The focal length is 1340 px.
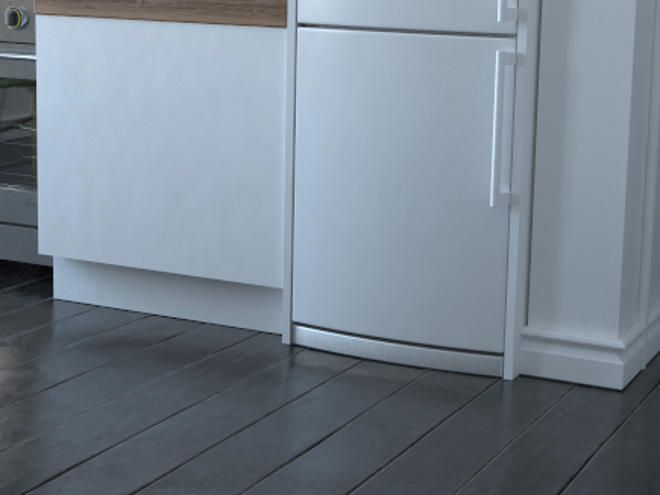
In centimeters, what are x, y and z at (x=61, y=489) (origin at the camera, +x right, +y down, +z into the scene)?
(-49, 44, 252)

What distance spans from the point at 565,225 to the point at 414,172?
378mm

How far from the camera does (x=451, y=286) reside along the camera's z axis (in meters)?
3.19

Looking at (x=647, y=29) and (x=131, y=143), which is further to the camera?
(x=131, y=143)

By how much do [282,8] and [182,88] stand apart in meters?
0.37

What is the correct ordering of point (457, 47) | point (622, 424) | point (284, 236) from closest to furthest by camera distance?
1. point (622, 424)
2. point (457, 47)
3. point (284, 236)

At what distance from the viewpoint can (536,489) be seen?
99.8 inches

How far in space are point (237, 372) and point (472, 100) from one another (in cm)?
85

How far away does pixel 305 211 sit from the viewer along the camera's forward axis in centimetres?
336

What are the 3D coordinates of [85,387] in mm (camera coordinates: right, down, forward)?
(-549, 314, 3094)

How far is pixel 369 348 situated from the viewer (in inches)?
131

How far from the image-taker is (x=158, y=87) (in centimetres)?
351

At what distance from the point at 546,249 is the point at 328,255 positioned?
1.80ft

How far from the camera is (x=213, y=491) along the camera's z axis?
252cm

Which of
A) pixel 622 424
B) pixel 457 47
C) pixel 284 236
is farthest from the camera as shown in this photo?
pixel 284 236

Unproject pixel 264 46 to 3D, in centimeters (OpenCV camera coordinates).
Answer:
(-16, -50, 334)

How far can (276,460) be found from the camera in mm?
2667

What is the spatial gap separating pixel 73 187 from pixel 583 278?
1.43m

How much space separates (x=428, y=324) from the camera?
324 cm

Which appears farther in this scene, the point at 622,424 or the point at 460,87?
the point at 460,87

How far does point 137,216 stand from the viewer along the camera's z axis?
361 centimetres

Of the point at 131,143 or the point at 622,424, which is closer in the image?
the point at 622,424

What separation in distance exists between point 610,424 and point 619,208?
50cm
